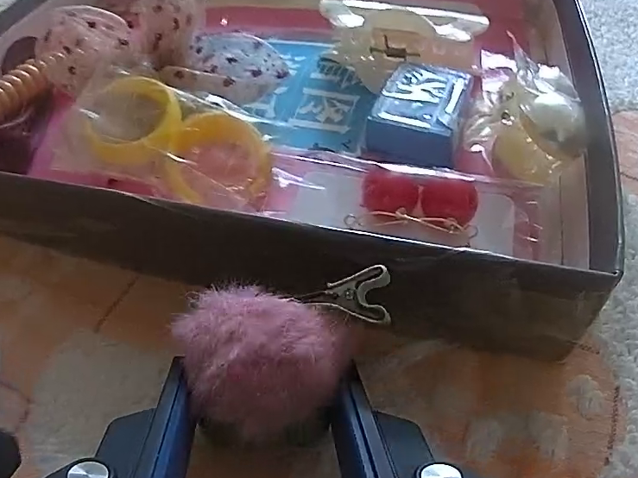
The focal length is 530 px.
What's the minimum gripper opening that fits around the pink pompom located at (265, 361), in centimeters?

3.7 centimeters

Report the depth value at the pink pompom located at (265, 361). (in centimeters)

10.3 centimeters

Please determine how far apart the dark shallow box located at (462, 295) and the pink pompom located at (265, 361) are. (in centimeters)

5.1 centimeters

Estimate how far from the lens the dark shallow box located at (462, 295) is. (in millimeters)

119 millimeters

